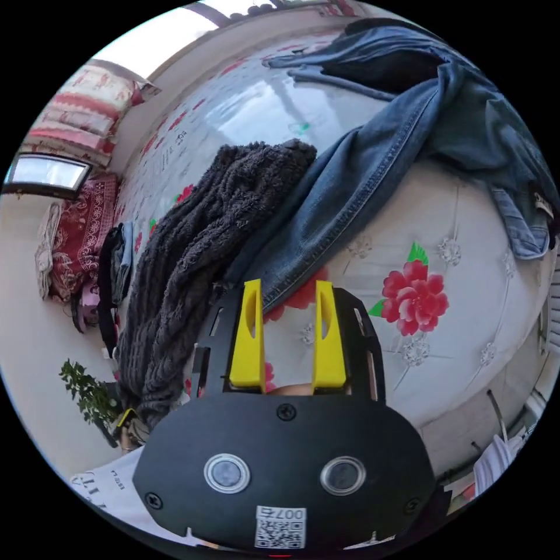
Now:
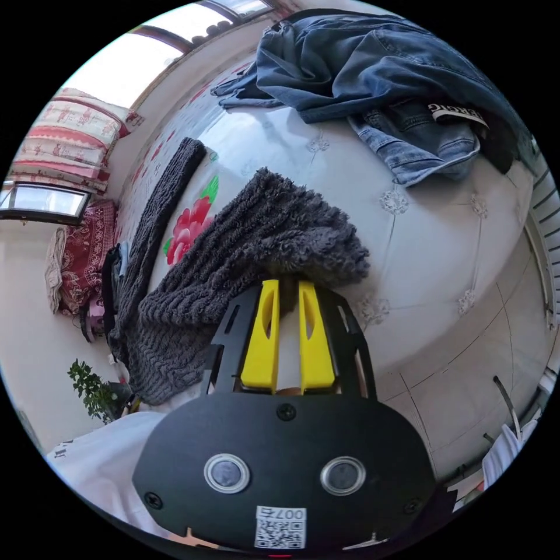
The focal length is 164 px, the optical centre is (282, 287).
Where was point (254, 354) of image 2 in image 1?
moved
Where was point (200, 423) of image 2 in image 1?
on the gripper
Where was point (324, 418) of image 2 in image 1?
on the gripper
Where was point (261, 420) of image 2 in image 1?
on the gripper
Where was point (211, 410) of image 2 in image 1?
on the gripper
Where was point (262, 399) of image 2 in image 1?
on the gripper
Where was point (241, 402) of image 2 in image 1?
on the gripper
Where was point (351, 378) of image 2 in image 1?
on the gripper
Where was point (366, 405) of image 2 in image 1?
on the gripper
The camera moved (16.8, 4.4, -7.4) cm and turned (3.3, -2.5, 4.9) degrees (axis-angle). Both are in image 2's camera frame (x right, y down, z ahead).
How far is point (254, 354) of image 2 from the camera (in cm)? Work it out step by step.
Same point in image 1: it moved, so can't triangulate
Depth ≈ 7.0 cm
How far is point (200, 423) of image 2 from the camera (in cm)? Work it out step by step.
Same point in image 1: it moves with the camera, so can't triangulate
Depth ≈ 4.0 cm
